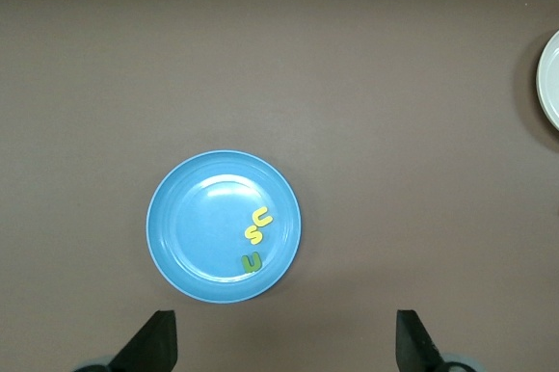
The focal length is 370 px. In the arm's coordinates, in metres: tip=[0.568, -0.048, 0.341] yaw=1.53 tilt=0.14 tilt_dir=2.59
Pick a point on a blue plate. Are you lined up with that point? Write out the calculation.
Blue plate: at (194, 231)
Going straight down, the gripper lands at: (286, 233)
Gap right in the image: about -0.123 m
Gap up in the image: about 0.004 m
Image right, in the arm's axes = (cos(yaw), sin(yaw)) = (cos(1.53), sin(1.53)) = (0.041, 0.999)
Image up, in the arm's axes = (-sin(yaw), cos(yaw)) = (-0.999, 0.041)
Move = gap right * image right + gap up * image up = -0.123 * (0.041, 0.999) + 0.004 * (-0.999, 0.041) = (-0.009, -0.123) m
Goal = tip + move = (0.568, -0.048) + (-0.009, -0.123) = (0.559, -0.171) m
Distance to move = sqrt((-0.009)^2 + (-0.123)^2) = 0.123 m
Lined up (within 0.02 m)? 0.123 >= 0.02, so no
